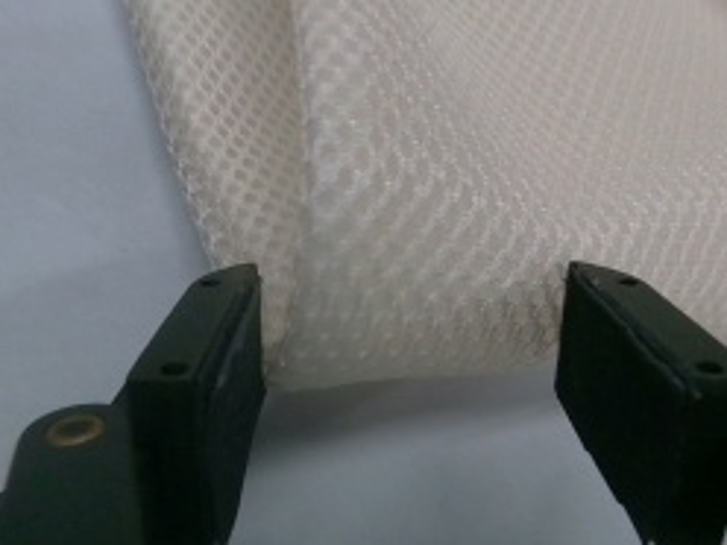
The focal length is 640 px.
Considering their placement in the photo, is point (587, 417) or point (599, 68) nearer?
point (587, 417)

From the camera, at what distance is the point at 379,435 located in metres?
0.14

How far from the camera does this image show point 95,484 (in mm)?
59

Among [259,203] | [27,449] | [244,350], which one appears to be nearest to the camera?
[27,449]

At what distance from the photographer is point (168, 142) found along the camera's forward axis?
0.15m

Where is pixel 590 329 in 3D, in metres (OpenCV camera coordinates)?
(0.032, 0.008, 0.089)

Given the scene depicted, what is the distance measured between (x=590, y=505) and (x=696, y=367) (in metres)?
0.08

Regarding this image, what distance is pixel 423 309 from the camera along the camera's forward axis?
0.345 ft

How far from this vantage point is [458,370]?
0.403ft

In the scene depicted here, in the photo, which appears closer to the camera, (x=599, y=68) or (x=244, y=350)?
(x=244, y=350)

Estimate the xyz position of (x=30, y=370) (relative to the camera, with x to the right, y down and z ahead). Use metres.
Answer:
(-0.069, 0.020, 0.131)

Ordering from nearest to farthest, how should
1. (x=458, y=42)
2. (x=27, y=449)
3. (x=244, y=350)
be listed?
(x=27, y=449) < (x=244, y=350) < (x=458, y=42)

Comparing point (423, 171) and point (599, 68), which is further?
point (599, 68)

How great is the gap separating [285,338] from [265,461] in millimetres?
44

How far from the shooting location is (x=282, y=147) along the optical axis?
136 mm

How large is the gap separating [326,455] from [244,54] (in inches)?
3.66

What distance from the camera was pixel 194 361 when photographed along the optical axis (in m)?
0.07

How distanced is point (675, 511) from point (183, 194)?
0.11 m

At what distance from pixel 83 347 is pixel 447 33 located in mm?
121

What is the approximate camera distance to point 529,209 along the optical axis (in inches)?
4.94

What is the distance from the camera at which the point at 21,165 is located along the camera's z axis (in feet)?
0.48

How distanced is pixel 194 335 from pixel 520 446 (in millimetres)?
92

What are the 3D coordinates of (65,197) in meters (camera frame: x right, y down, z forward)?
(-0.069, -0.017, 0.147)
